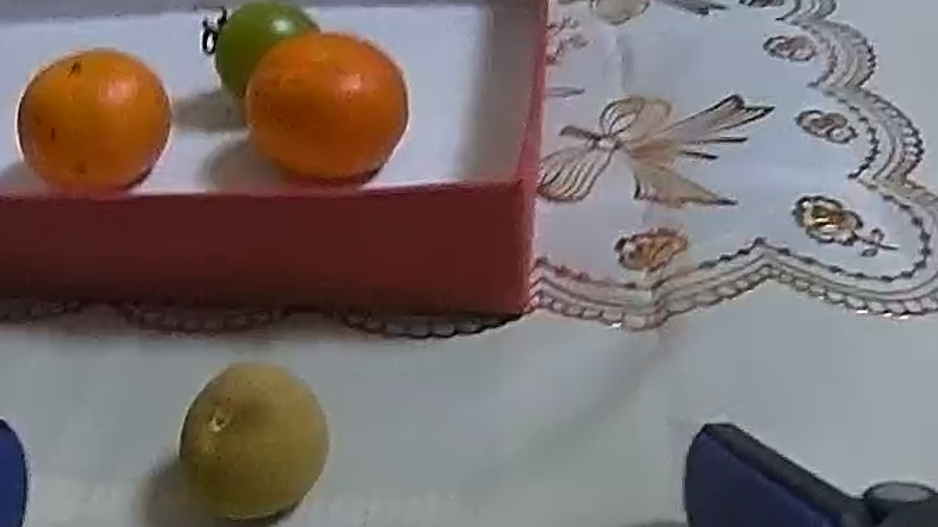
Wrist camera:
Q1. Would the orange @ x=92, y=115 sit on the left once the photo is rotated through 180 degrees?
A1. No

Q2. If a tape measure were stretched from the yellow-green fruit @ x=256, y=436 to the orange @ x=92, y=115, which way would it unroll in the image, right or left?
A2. Left

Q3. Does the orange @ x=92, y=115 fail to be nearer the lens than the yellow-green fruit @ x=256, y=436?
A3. Yes

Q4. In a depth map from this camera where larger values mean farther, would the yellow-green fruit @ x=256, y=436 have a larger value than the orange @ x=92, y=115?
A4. No

